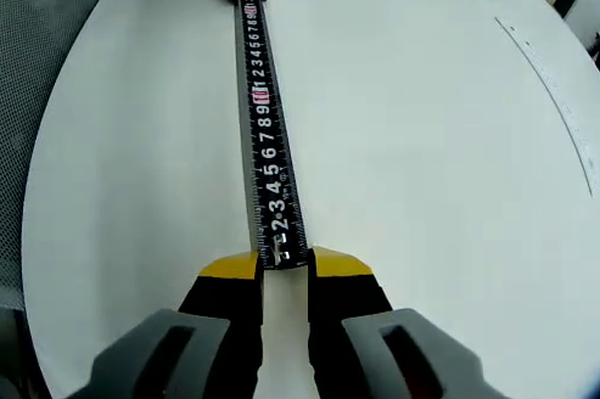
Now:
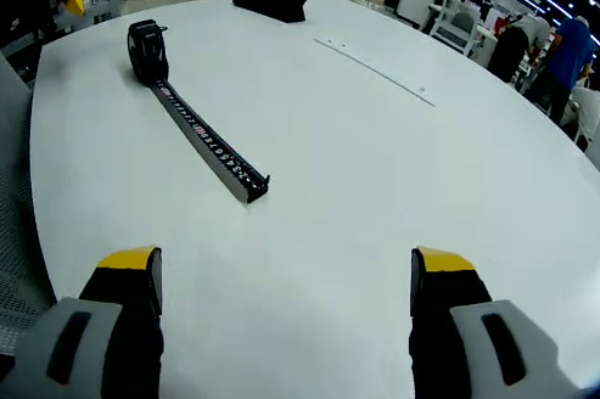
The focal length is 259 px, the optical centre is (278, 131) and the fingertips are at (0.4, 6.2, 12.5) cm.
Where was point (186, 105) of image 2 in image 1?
[267, 38]
